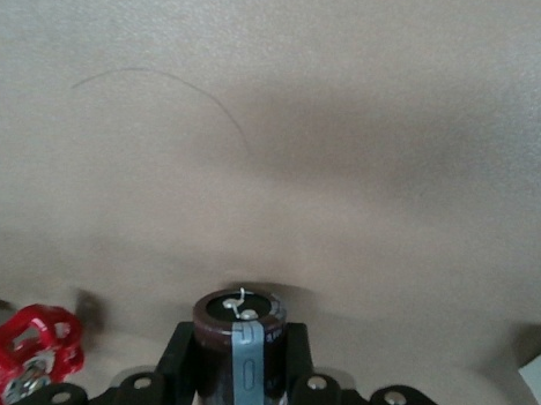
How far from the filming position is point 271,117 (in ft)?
0.491

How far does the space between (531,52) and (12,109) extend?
174 millimetres

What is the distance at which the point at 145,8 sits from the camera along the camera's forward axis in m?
0.144

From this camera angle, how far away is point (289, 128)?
150 millimetres

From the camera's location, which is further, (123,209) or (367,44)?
(123,209)

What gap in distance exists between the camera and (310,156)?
152 mm

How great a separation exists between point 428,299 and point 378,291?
1.8 centimetres

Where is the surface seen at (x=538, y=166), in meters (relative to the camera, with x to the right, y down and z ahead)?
(0.088, -0.012, 0.147)

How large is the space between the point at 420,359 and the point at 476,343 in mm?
21

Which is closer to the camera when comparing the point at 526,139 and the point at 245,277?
the point at 526,139

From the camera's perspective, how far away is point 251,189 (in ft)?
0.515

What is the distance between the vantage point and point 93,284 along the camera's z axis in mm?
172

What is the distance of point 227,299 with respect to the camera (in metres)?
0.154

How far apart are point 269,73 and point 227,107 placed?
0.018 m

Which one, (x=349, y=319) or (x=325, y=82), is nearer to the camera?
(x=325, y=82)

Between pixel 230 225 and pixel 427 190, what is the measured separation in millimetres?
69

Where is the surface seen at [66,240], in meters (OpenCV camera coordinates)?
(-0.077, 0.014, 0.168)

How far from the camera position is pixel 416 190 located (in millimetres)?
152

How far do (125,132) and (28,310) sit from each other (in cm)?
6.9

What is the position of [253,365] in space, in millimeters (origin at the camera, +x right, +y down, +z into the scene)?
(-5, 50, 137)

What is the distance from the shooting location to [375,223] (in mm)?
157
